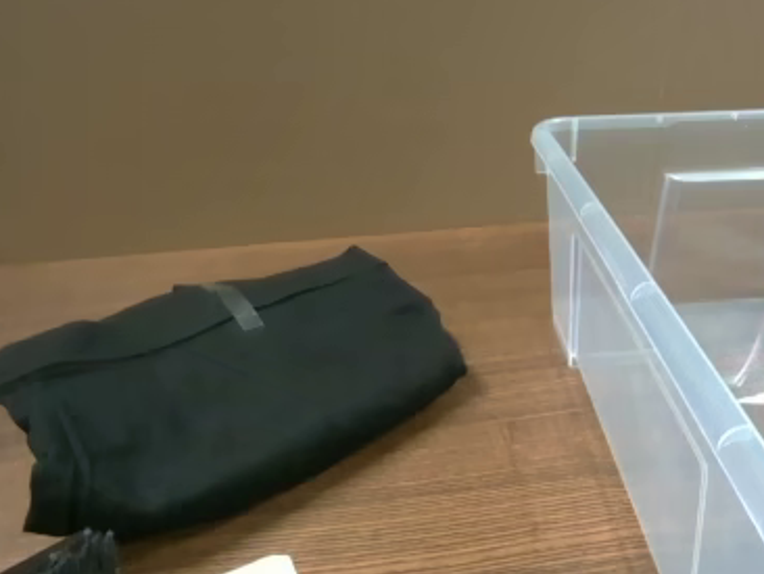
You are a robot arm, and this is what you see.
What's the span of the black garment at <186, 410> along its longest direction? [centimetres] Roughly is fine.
I'd guess 22 cm.
